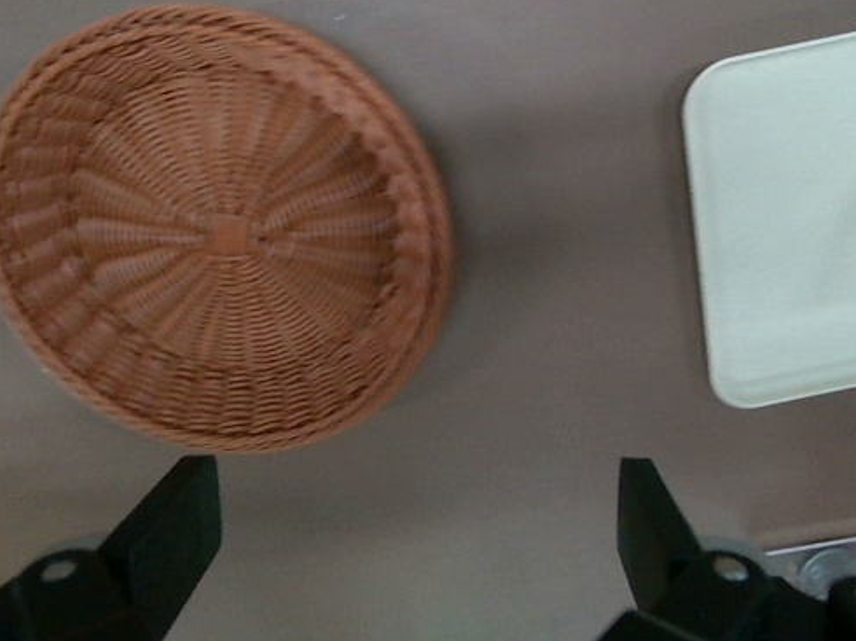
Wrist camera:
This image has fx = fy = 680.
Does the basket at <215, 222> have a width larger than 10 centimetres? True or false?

true

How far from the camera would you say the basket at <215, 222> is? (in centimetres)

45.5 centimetres

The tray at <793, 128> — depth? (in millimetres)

462 millimetres

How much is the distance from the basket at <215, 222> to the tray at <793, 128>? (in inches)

15.7 inches

